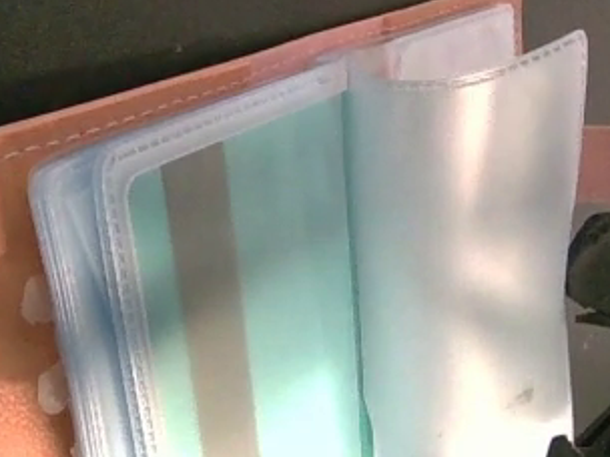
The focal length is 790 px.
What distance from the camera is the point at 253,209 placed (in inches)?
4.76

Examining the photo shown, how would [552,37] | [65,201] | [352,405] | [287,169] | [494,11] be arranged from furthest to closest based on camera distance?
[552,37] → [494,11] → [352,405] → [287,169] → [65,201]

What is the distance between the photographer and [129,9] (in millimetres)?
110

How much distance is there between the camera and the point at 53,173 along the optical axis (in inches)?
3.71

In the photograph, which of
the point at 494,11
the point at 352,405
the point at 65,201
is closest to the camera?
the point at 65,201

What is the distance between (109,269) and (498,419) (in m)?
0.079

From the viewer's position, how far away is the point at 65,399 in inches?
4.21

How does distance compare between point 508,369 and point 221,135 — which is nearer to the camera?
point 221,135

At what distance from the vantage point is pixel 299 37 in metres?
0.140

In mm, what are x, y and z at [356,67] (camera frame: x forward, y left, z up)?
(137, -9, 28)

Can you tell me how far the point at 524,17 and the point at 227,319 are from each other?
0.128 m

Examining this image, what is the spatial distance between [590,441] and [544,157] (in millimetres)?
221

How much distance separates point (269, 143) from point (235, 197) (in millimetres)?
10

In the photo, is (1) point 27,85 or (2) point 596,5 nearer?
(1) point 27,85

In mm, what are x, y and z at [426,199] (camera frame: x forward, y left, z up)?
(129, -19, 5)

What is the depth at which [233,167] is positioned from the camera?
11.6cm

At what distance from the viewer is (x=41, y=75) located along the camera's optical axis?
101 mm

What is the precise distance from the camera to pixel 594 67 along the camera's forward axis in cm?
24.8

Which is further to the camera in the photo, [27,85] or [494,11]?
[494,11]

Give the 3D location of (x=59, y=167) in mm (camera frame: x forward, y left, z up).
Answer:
(95, 30, 8)

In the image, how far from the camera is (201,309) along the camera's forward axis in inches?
4.57

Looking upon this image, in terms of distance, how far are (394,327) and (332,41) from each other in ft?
0.172

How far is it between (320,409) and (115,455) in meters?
0.045
